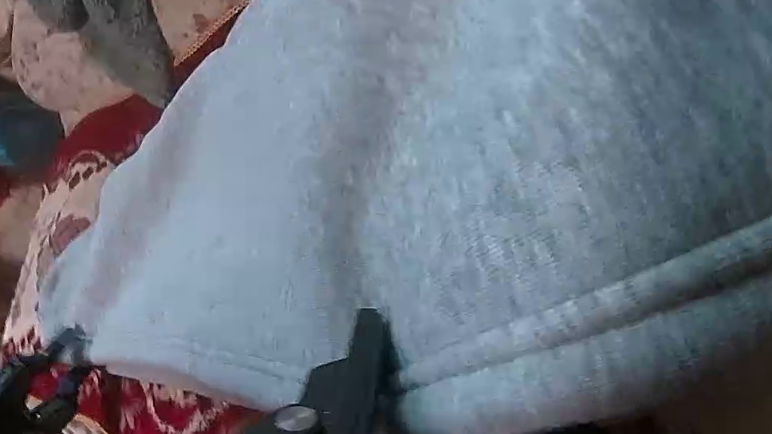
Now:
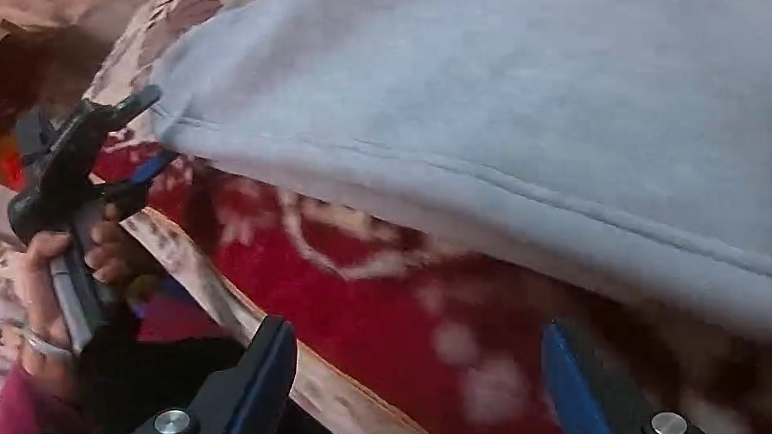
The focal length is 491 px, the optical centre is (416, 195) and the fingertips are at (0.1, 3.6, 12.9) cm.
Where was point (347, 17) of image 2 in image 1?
[139, 230]
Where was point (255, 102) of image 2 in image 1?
[107, 313]
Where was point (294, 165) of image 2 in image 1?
[142, 362]
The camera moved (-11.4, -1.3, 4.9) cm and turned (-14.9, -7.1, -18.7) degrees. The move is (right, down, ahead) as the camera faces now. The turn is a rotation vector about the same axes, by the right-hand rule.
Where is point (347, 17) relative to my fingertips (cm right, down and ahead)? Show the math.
In image 1: (139, 230)
Lens distortion: too large to triangulate
Depth ≈ 30.0 cm
Right of the camera ≈ -4.5 cm
Down from the camera ≈ -11.5 cm
Offset = (right, down, depth) − fingertips = (-4.5, -11.5, 30.0) − (0.1, 3.6, 12.9) = (-4.6, -15.1, 17.1) cm
Between the fingers? no
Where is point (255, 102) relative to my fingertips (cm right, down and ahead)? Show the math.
In image 1: (107, 313)
Lens distortion: too large to triangulate
Depth ≈ 33.8 cm
Right of the camera ≈ -11.7 cm
Down from the camera ≈ -6.8 cm
Offset = (right, down, depth) − fingertips = (-11.7, -6.8, 33.8) − (0.1, 3.6, 12.9) = (-11.8, -10.4, 20.9) cm
Between the fingers? no
